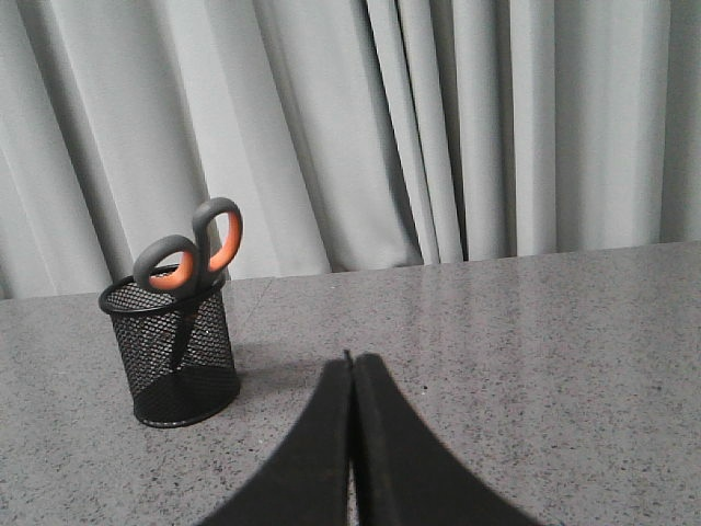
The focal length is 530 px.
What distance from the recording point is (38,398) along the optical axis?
463mm

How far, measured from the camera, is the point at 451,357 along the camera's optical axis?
1.431 ft

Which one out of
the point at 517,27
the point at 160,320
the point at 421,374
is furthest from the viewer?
the point at 517,27

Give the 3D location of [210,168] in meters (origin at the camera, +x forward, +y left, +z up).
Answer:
(0.646, 0.173, 0.100)

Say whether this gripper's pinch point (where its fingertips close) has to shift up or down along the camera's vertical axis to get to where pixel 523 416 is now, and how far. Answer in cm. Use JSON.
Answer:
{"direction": "down", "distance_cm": 7.7}

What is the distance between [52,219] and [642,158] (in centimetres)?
70.3

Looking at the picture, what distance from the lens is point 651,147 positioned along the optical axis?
0.587 meters

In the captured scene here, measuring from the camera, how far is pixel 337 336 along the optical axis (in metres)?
0.496

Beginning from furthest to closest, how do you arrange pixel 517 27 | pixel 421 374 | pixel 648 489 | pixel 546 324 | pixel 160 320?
pixel 517 27 → pixel 546 324 → pixel 421 374 → pixel 160 320 → pixel 648 489

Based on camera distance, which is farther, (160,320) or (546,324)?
(546,324)

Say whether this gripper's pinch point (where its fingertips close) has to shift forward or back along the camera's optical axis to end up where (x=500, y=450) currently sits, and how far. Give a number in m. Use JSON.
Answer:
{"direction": "forward", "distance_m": 0.212}

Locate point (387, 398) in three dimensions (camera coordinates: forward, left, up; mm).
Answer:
(92, -6, -25)

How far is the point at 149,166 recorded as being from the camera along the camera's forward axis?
2.132ft

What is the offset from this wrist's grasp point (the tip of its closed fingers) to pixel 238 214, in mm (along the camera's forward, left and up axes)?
(242, 79, 57)

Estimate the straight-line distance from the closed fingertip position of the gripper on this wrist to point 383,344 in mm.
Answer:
358

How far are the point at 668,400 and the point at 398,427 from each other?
0.341 meters

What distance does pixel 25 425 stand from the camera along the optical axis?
16.70 inches

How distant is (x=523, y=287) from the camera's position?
0.544 metres

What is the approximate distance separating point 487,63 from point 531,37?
4.9 centimetres

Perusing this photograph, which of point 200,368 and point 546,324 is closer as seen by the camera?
point 200,368

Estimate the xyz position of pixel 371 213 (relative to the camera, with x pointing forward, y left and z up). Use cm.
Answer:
(67.4, -2.2, 4.8)

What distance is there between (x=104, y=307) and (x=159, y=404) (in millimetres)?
80

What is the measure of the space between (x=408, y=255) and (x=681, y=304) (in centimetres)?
30.9

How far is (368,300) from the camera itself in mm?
561

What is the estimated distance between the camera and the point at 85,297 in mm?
682

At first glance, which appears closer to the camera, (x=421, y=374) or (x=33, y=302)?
(x=421, y=374)

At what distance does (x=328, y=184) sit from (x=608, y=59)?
340 mm
